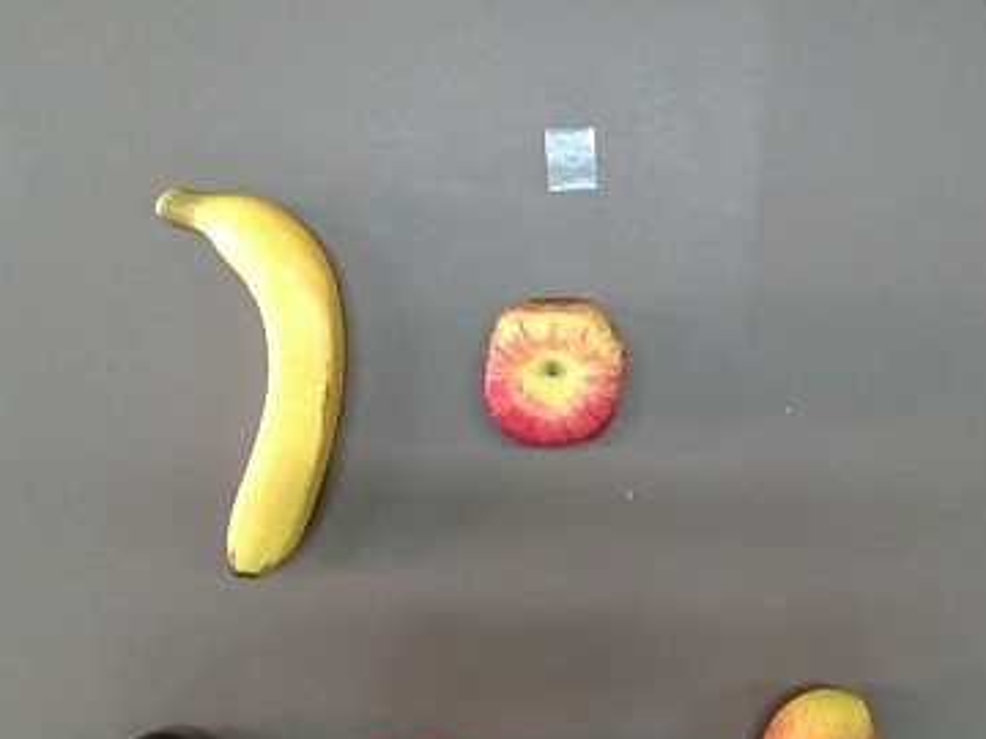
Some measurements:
Question: Going left to right through the image, is the banana seen at column 261, row 242 the first of the banana seen at column 261, row 242 and the apple seen at column 554, row 359 you would count?
Answer: yes

Question: Which has less clearance from the photo's top edge, the apple seen at column 554, row 359 or the banana seen at column 261, row 242?
Answer: the banana

Question: For a viewer looking at a mirror reflection of this photo, which item sits on the right-hand side, the banana seen at column 261, row 242 or the apple seen at column 554, row 359?
Answer: the banana

